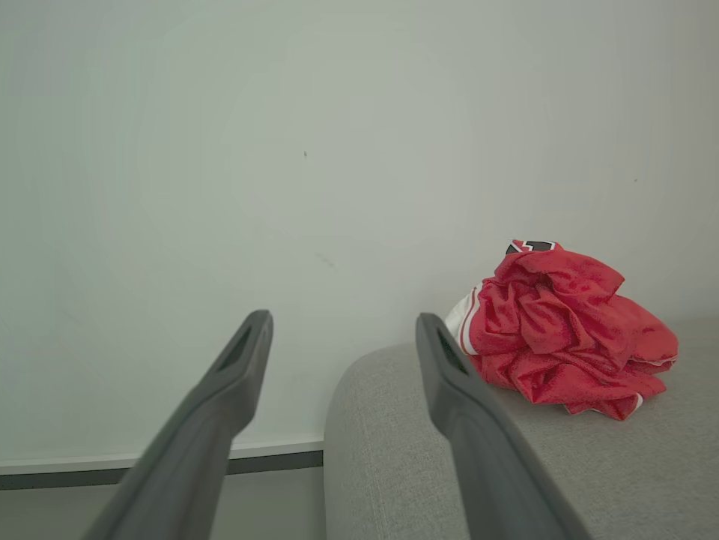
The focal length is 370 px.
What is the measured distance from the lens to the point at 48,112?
1.597 feet

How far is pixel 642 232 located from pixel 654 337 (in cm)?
42.0

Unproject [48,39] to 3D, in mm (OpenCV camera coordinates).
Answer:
(-410, -305, 464)

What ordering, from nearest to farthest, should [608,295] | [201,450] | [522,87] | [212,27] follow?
[201,450] < [608,295] < [212,27] < [522,87]

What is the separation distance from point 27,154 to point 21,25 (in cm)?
16.5

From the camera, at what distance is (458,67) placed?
545mm

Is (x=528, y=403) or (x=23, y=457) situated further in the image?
(x=23, y=457)

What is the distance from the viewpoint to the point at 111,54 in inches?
18.93

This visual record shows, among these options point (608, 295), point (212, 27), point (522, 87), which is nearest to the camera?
point (608, 295)

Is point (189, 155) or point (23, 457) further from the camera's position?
point (23, 457)

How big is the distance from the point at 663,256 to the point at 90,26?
0.982 metres

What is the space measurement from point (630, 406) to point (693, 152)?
565 millimetres

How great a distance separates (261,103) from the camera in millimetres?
523

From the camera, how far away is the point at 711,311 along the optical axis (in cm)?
73.2

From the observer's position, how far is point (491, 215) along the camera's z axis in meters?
0.612

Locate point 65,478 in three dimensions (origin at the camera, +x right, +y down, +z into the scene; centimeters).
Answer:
(-57.8, 40.6, 63.9)

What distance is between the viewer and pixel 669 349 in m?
0.328

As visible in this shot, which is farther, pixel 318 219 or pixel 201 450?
pixel 318 219

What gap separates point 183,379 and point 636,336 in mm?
649

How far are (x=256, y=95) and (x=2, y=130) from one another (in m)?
0.359

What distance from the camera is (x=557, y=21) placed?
54.5cm

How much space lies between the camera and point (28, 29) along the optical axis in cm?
45.8

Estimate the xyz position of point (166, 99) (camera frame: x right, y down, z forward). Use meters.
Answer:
(-0.268, -0.235, 0.504)
